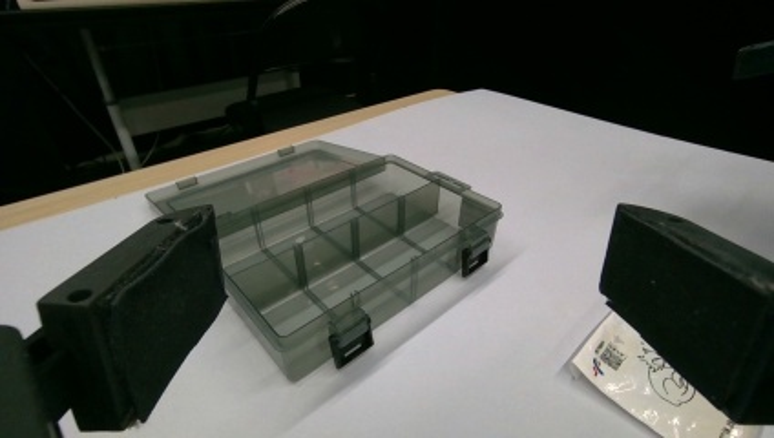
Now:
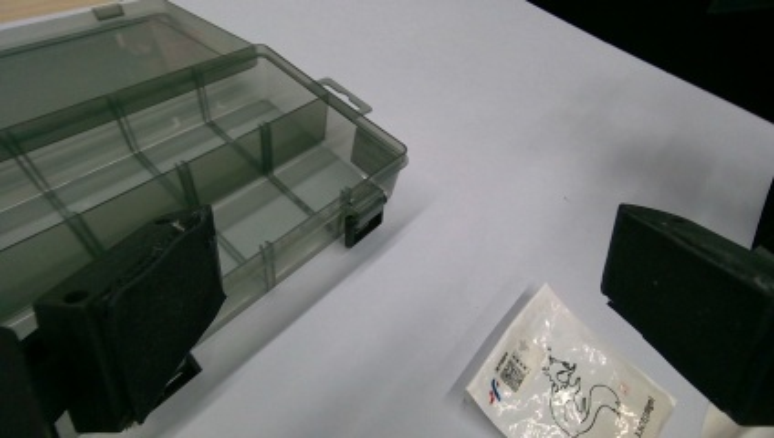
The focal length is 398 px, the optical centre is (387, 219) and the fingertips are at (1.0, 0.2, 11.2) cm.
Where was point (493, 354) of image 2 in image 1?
[590, 341]
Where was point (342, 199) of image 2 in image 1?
[460, 235]
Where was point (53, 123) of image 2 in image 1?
[276, 204]
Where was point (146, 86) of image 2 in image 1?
[324, 182]
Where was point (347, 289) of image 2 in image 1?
[468, 303]
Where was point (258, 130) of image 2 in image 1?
[394, 201]
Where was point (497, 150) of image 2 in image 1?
[575, 213]
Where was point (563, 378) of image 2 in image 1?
[658, 363]
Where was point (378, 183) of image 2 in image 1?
[482, 226]
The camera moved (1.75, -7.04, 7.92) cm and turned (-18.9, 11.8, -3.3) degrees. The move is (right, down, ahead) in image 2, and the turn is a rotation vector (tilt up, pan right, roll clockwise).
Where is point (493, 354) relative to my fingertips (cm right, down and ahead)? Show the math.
In image 1: (590, 341)
Lens distortion: small
Corrected for the turn = (590, 341) rotated by (18.9, -11.8, 3.3) degrees = (486, 210)
Disparity in y = 210 - 354 = -144 px
Pixels from centre = 210 - 219 = -9 px
Depth = (focal length * move down - pixels from centre * move ahead) / disparity = (398 * (-7.04) - (-9) * 7.92) / (-144) = (-2801.92 - (-71.28)) / (-144) = -2730.64 / (-144) = 19.0 cm
Right of the camera = (x - centre x) * depth / focal length = (493 - 387) * 19.0 / 398 = 5.1 cm
Down from the camera = (y - centre y) * depth / focal length = (354 - 219) * 19.0 / 398 = 6.4 cm
From the fingertips = (right, down, depth) - fingertips = (5.1, 6.4, 19.0) - (1.0, 0.2, 11.2) = (4.1, 6.2, 7.8) cm
Would closing now pinch that exact spot? no
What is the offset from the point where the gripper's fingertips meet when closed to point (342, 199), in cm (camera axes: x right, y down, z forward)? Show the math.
In image 1: (460, 235)
Lens distortion: small
Corrected for the turn = (460, 235) rotated by (18.9, -11.8, 3.3) degrees = (381, 103)
Disparity in y = 103 - 199 = -96 px
Pixels from centre = 103 - 219 = -116 px
Depth = (focal length * move down - pixels from centre * move ahead) / disparity = (398 * (-7.04) - (-116) * 7.92) / (-96) = (-2801.92 - (-918.72)) / (-96) = -1883.2 / (-96) = 19.6 cm
Right of the camera = (x - centre x) * depth / focal length = (342 - 387) * 19.6 / 398 = -2.2 cm
Down from the camera = (y - centre y) * depth / focal length = (199 - 219) * 19.6 / 398 = -1.0 cm
From the fingertips = (right, down, depth) - fingertips = (-2.2, -1.0, 19.6) - (1.0, 0.2, 11.2) = (-3.2, -1.2, 8.4) cm
Would closing now pinch that exact spot? no
